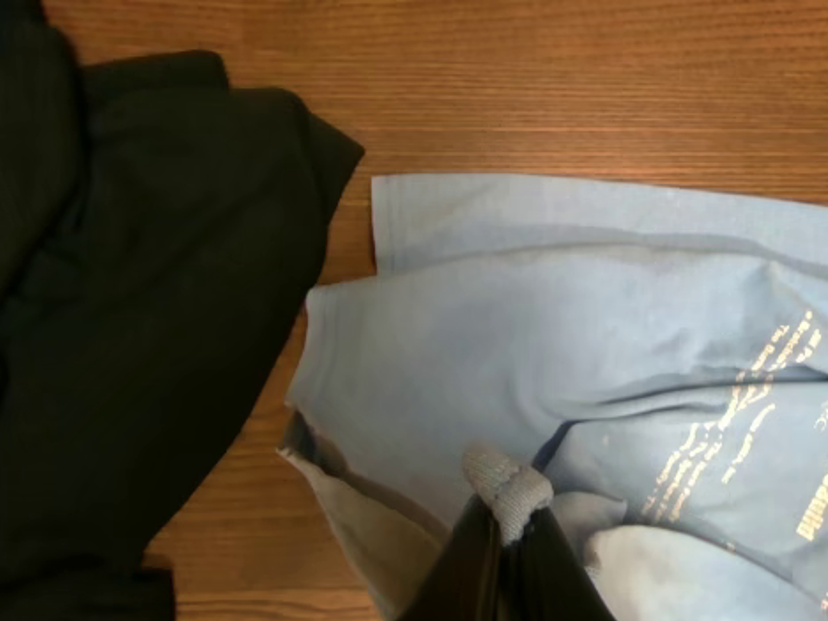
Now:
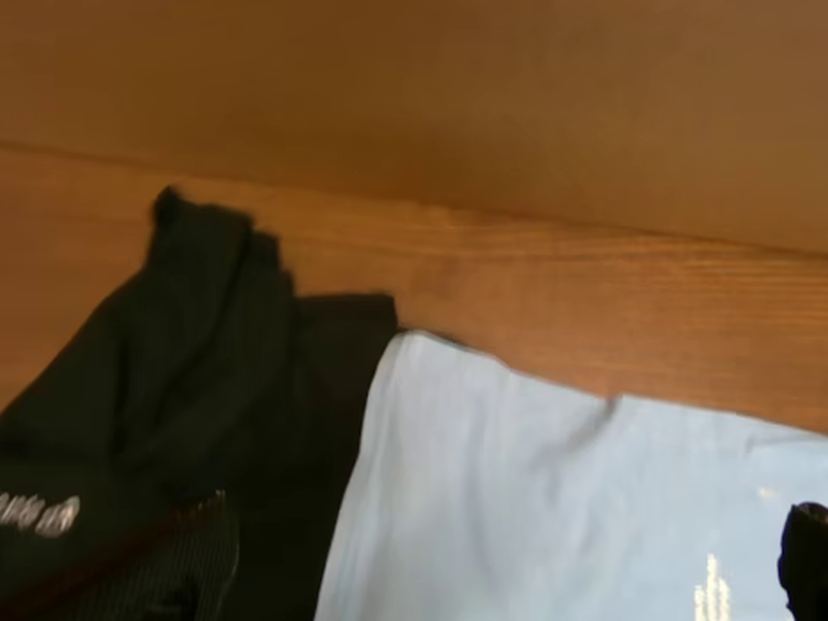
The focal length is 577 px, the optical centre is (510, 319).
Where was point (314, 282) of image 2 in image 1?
[101, 41]
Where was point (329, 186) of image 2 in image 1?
out of view
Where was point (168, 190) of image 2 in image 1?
out of view
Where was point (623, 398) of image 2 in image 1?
[548, 171]
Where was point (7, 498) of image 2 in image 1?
out of view
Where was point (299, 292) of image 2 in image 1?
[82, 58]
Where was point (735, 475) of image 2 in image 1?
[691, 257]
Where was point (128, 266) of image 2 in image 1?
out of view
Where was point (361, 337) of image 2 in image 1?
[181, 116]
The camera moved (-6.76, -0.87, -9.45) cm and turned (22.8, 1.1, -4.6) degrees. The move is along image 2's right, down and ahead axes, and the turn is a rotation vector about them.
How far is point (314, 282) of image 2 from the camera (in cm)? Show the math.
In image 1: (101, 41)
Lens distortion: small
With the camera's turn undone = (101, 41) rotated by (-22.8, -1.1, 4.6) degrees = (142, 259)
Parallax in x = 142 - 314 = -172 px
Pixels from centre = 142 - 510 = -368 px
Depth = (focal length * move right - pixels from centre * move ahead) / parallax = (577 * (-6.76) - (-368) * (-9.45)) / (-172) = (-3900.52 - 3477.6) / (-172) = -7378.12 / (-172) = 42.9 cm
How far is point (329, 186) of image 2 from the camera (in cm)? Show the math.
In image 1: out of view, so can't triangulate
Depth by eye: about 45.3 cm
